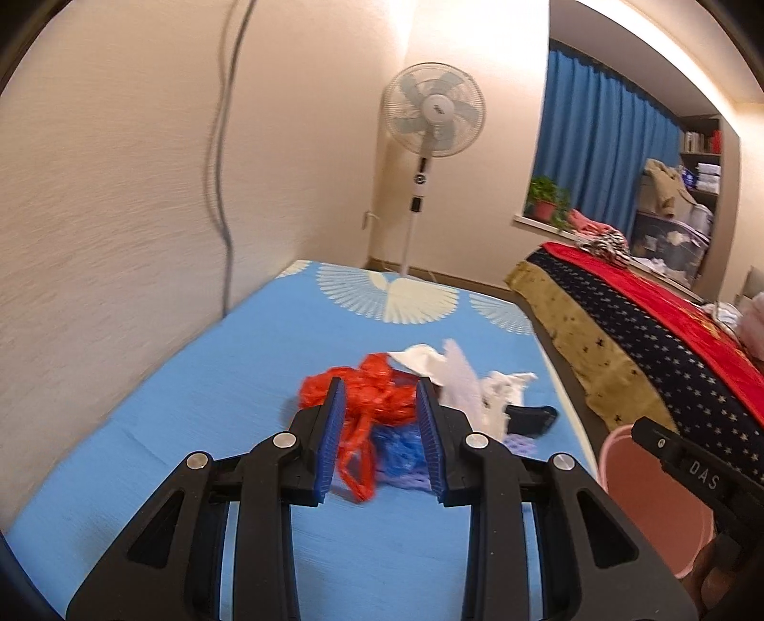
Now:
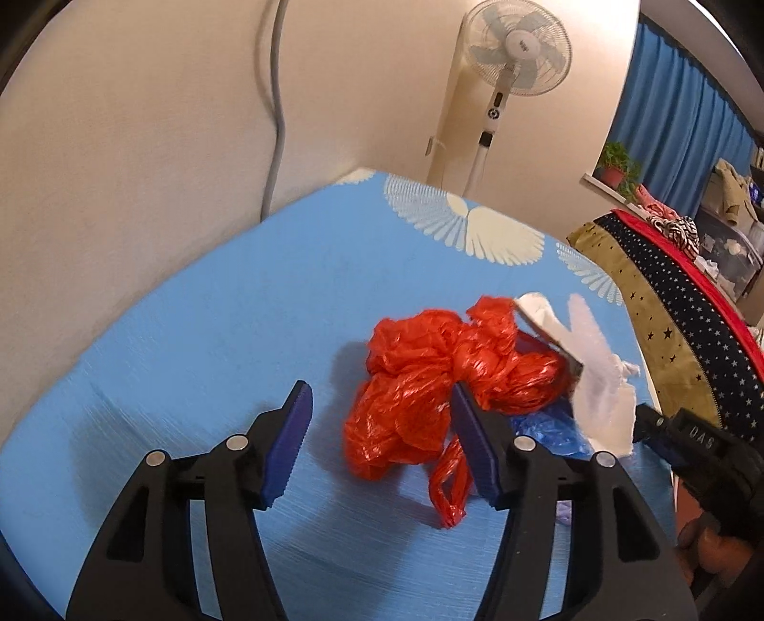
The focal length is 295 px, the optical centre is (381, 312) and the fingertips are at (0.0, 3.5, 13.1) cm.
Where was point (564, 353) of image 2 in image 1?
[429, 382]
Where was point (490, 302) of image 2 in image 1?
[372, 356]
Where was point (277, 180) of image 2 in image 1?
[233, 281]
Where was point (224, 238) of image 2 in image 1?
[198, 331]
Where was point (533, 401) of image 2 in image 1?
[409, 415]
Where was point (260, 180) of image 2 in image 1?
[219, 284]
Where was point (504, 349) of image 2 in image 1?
[382, 385]
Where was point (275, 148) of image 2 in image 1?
[227, 258]
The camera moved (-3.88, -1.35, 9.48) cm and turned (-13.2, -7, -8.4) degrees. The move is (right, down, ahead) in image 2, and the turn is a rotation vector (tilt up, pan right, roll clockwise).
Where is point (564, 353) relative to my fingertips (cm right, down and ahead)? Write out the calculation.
Same point in image 1: (429, 382)
Lens distortion: too large to triangulate
Depth ≈ 14.3 cm
Right of the camera ≈ 10.3 cm
Down from the camera ≈ 2.4 cm
Offset = (right, down, depth) - fingertips = (10.3, 2.4, 14.3) - (0.0, 3.5, 13.1) = (10.3, -1.1, 1.2) cm
Between the fingers? no
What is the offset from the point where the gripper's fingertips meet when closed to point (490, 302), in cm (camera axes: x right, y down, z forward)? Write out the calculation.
Same point in image 1: (372, 356)
Lens distortion: small
Corrected for the turn = (372, 356) rotated by (13.2, 7, 8.4) degrees = (407, 289)
Parallax in x = 407 - 490 = -83 px
Pixels from centre = 407 - 381 = 26 px
Depth = (focal length × move right - pixels from centre × move ahead) / parallax = (295 × (-3.88) - 26 × 9.48) / (-83) = (-1144.6 - 246.48) / (-83) = -1391.08 / (-83) = 16.8 cm
Right of the camera ≈ 6.5 cm
Down from the camera ≈ -0.6 cm
Offset = (right, down, depth) - fingertips = (6.5, -0.6, 16.8) - (0.0, 3.5, 13.1) = (6.5, -4.1, 3.7) cm
Between the fingers? no
